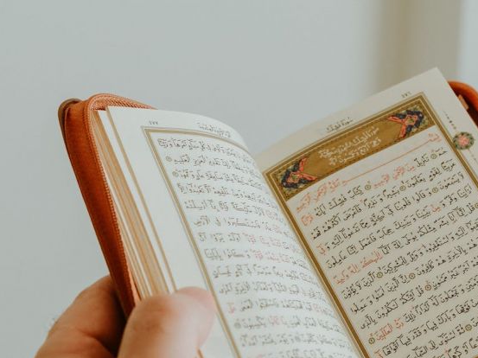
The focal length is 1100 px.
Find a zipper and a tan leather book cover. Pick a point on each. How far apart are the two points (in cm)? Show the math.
Zipper: at (90, 133), depth: about 51.1 cm
Tan leather book cover: at (107, 214), depth: about 50.1 cm
Difference across the image: about 3.8 cm
Depth difference = 51.1 - 50.1 = 1.0 cm
Straight-line distance = sqrt(difference across the image^2 + depth difference^2) = sqrt(3.8^2 + 1.0^2) = 3.9 cm
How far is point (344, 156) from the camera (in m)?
0.61
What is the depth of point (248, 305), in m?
0.50
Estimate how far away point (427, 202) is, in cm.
59.8
